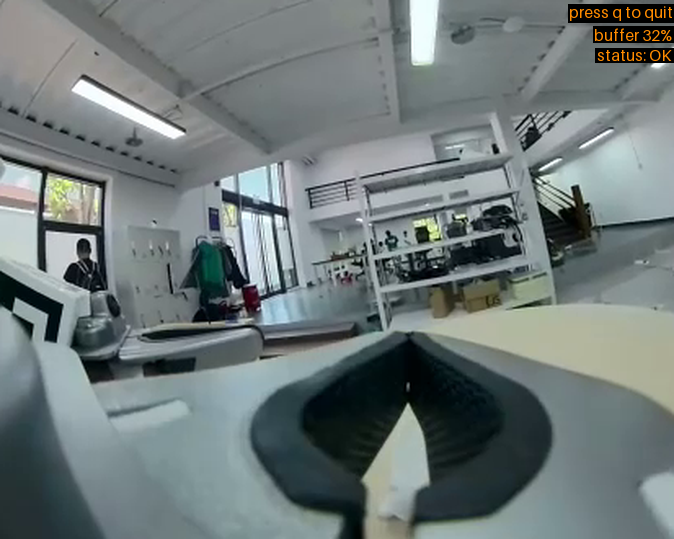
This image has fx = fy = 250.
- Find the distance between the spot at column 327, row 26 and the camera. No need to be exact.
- about 140cm
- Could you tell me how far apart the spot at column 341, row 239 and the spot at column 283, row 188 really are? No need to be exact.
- about 184cm
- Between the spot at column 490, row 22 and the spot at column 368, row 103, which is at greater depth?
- the spot at column 368, row 103
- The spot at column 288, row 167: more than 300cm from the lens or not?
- yes
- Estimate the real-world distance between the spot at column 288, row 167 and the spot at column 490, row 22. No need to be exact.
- about 508cm
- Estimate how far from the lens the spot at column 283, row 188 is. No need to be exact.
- about 571cm
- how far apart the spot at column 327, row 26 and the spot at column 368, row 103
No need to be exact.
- about 128cm
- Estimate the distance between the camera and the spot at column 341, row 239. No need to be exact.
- about 598cm
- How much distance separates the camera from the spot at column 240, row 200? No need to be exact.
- about 553cm
